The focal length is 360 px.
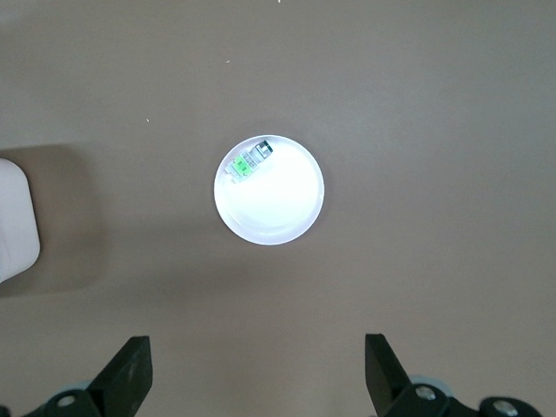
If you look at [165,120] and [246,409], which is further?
[246,409]

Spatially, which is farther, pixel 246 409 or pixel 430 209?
pixel 246 409

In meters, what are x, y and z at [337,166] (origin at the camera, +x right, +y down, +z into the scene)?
(0.101, -0.072, 0.620)

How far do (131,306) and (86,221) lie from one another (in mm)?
171

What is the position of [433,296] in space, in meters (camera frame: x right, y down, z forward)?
(0.277, 0.157, 0.640)

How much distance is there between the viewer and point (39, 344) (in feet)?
2.18

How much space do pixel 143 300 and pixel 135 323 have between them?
0.05 meters

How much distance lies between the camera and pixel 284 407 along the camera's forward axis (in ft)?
2.19

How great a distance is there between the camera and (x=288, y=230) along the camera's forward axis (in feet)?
2.05

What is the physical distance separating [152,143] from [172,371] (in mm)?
414

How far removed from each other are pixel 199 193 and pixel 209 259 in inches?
4.60

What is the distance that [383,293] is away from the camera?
2.104 ft

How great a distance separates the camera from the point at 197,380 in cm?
66.6

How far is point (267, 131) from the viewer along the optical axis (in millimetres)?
616

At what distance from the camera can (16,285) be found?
0.65m

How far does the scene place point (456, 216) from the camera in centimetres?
62.4

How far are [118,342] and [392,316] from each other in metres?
0.50

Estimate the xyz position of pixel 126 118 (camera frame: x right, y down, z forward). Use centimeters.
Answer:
(-25.8, -15.3, 61.8)

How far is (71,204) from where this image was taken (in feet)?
2.09

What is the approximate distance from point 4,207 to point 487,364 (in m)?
0.85

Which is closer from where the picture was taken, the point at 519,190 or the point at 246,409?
the point at 519,190
